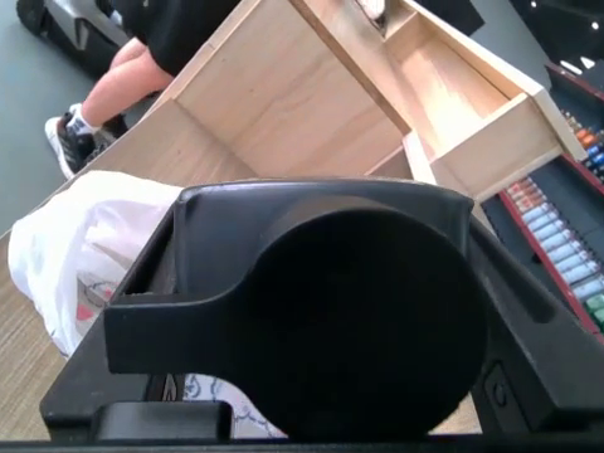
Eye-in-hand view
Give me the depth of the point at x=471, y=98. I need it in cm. Close to 99.9 cm.
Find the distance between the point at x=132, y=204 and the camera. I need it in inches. Around 12.5 in.
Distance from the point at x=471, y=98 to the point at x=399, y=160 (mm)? approx 422 mm
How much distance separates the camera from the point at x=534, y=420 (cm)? Roughly 7.1 cm from the viewpoint.
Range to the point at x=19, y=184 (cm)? 120.5 cm, roughly.
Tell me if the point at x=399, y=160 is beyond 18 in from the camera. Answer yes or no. Yes.
